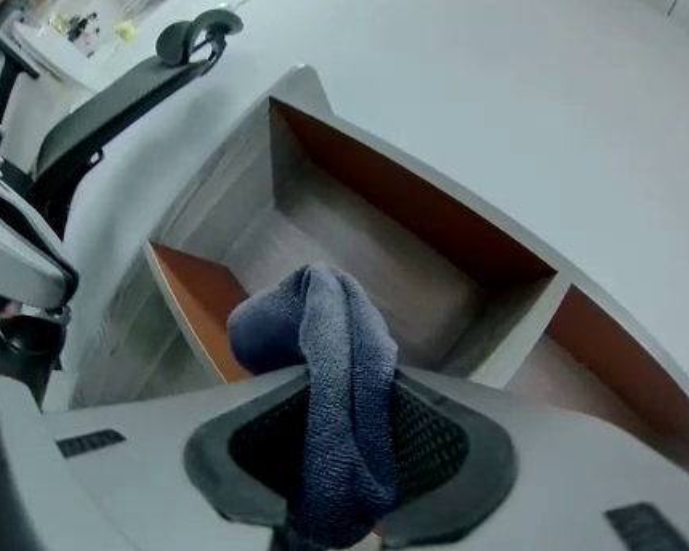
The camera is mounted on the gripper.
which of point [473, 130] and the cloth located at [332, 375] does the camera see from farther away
point [473, 130]
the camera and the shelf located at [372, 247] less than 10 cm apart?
No
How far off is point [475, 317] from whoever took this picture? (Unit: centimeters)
24.1
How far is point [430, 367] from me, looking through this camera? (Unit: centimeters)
25.1
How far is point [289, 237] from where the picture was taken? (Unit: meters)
0.322
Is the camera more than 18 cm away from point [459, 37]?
Yes
